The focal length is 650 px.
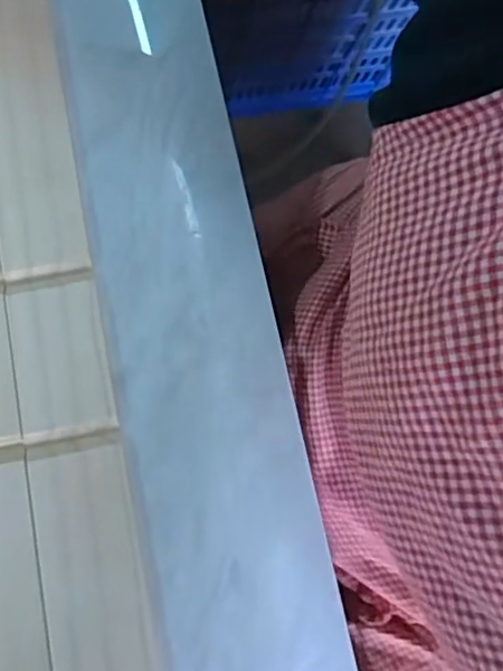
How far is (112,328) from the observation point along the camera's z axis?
0.408m

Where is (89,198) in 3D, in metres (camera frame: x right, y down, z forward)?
(-0.108, -0.093, 0.415)

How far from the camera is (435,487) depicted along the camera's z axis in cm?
23.2

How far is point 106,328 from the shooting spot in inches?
16.03

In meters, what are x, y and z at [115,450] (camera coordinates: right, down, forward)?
(-0.084, 0.064, 0.401)

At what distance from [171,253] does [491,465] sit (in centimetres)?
26.1

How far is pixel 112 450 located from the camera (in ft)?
1.313

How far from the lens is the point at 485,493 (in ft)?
0.707

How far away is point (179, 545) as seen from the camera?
404 millimetres

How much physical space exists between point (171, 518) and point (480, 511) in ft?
0.741

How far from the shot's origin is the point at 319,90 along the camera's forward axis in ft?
3.705

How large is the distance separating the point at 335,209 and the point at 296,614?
0.891ft

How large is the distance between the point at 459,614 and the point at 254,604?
18.8 centimetres

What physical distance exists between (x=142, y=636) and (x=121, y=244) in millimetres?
226

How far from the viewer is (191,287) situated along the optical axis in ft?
1.391

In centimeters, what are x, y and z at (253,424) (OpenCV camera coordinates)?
(-0.2, 5.0, 42.1)

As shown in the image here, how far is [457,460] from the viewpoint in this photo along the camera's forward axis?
220 mm
